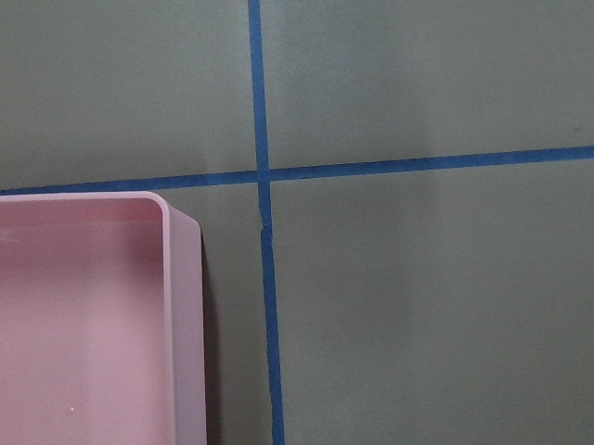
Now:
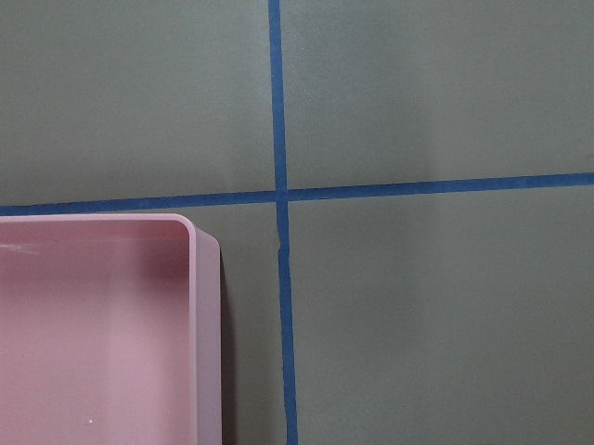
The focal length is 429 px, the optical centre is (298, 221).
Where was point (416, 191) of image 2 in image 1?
[402, 168]
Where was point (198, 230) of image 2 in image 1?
[172, 209]
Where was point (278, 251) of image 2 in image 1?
[262, 233]
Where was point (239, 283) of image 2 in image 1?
[222, 267]
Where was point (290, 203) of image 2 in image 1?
[272, 183]
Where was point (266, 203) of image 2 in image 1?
[248, 183]
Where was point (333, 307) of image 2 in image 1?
[319, 289]
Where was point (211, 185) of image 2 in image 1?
[190, 167]
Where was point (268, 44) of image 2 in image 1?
[247, 18]
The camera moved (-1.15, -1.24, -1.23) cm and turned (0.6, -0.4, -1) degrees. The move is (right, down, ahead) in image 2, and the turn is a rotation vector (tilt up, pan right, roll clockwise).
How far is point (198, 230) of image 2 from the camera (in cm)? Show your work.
In image 1: (172, 209)
Lens distortion: small
With the camera's turn undone = (172, 209) rotated by (-0.6, 0.4, 1) degrees = (175, 211)
Parallax in x = 175 - 198 = -23 px
Pixels from centre = 175 - 298 = -123 px
Depth = (focal length * move right - pixels from centre * move ahead) / parallax = (429 * (-1.15) - (-123) * (-1.23)) / (-23) = (-493.35 - 151.29) / (-23) = -644.64 / (-23) = 28.0 cm
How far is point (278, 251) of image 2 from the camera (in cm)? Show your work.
In image 1: (262, 233)
Lens distortion: small
With the camera's turn undone = (262, 233) rotated by (-0.6, 0.4, 1) degrees = (265, 237)
Parallax in y = 237 - 251 = -14 px
Pixels from centre = 237 - 221 = 16 px
Depth = (focal length * move down - pixels from centre * move ahead) / parallax = (429 * (-1.24) - 16 * (-1.23)) / (-14) = (-531.96 - (-19.68)) / (-14) = -512.28 / (-14) = 36.6 cm
